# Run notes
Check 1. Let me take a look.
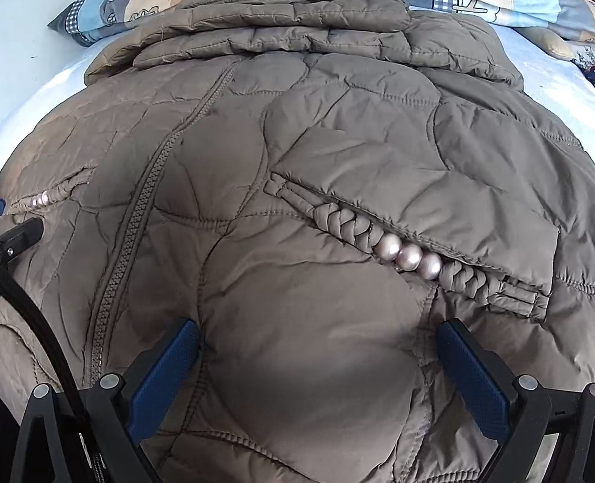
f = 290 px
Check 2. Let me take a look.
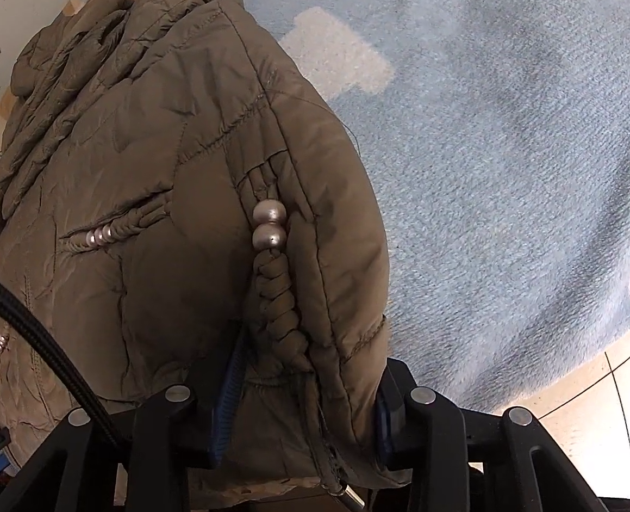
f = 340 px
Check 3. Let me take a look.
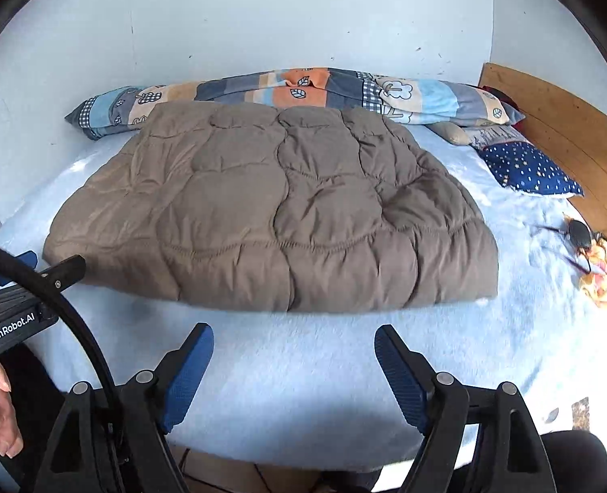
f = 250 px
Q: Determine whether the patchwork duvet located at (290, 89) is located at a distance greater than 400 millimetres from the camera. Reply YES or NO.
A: YES
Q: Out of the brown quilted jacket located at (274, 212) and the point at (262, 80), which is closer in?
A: brown quilted jacket located at (274, 212)
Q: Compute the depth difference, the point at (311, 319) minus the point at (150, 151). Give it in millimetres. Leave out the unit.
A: -46
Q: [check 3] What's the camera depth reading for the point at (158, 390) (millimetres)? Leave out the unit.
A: 59
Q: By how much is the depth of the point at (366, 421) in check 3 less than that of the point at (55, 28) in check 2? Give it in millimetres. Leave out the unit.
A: 132
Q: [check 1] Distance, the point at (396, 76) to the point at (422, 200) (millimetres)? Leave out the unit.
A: 107
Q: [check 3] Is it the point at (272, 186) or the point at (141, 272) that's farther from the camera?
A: point at (272, 186)
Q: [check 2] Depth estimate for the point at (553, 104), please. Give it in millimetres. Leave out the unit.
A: 110
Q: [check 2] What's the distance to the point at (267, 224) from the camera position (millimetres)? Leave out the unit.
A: 104
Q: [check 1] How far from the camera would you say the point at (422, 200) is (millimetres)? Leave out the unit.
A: 108
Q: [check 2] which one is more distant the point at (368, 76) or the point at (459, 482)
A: point at (368, 76)
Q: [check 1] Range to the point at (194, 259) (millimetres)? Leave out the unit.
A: 119
